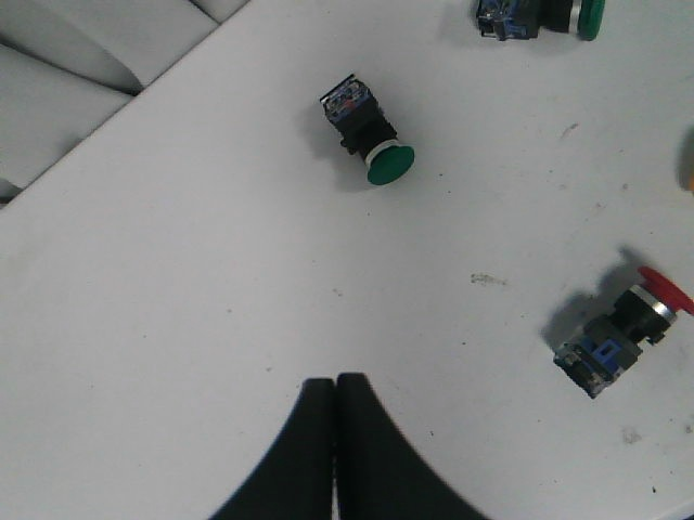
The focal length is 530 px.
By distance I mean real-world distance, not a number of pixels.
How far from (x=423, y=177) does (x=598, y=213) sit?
4.73 inches

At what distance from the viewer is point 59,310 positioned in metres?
0.487

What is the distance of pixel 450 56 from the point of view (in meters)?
0.398

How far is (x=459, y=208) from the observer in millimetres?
384

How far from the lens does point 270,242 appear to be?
16.93 inches

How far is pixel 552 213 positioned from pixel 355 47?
0.652ft

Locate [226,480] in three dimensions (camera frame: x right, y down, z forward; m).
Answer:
(-0.096, 0.192, 0.421)

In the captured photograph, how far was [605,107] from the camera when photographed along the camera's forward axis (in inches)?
14.16

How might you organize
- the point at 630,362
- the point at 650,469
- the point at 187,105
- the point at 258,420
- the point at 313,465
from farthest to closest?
the point at 187,105
the point at 258,420
the point at 650,469
the point at 630,362
the point at 313,465

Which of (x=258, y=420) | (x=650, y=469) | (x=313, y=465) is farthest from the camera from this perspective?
(x=258, y=420)

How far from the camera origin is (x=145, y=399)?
17.75 inches

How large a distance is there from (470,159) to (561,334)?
0.442ft

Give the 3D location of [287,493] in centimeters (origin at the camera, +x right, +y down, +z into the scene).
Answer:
(-0.7, 3.1, 6.4)

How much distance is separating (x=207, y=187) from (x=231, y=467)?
0.746 ft

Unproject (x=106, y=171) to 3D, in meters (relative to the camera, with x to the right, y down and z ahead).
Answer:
(-0.220, -0.059, 0.489)

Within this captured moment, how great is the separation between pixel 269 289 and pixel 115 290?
0.491 feet

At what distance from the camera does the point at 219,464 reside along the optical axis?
42.4cm

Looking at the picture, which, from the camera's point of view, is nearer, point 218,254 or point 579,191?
point 579,191

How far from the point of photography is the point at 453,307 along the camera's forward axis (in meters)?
0.378

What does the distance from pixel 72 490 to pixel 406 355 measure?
12.41 inches

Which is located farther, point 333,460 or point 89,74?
point 89,74

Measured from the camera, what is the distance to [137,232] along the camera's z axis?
0.473 metres

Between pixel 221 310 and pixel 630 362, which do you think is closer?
pixel 630 362
